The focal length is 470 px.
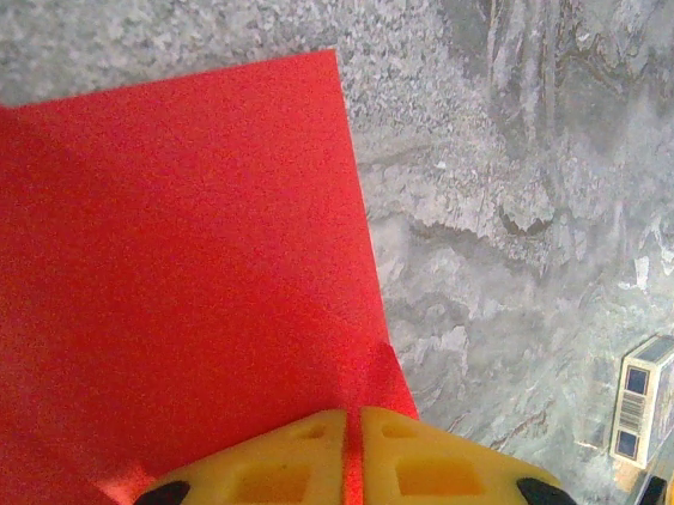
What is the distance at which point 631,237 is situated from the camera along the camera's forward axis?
23.6 centimetres

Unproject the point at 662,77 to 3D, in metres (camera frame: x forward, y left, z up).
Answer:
(0.237, -0.167, 0.090)

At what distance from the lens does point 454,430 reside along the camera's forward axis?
0.133 metres

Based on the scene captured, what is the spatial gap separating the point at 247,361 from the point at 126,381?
0.063 feet

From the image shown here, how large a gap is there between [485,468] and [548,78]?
125mm

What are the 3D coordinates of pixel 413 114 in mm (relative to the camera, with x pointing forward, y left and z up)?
(101, -16, 30)

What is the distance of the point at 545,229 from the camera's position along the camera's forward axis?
15.9cm

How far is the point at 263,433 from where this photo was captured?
81 mm

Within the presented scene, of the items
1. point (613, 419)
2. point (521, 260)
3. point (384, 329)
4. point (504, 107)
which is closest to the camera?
point (384, 329)

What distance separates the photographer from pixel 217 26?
0.222 ft

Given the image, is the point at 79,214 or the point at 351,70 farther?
the point at 351,70

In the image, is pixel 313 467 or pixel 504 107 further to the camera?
pixel 504 107

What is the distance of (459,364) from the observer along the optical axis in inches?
5.10

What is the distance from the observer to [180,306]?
0.224 ft

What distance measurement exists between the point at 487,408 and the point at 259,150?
11.5 cm

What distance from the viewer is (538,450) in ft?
0.602

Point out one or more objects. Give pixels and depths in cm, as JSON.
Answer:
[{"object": "small white box", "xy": [649, 397], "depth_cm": 24.9}, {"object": "paper", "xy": [170, 267], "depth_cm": 6.6}]

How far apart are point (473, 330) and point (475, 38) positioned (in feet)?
0.252
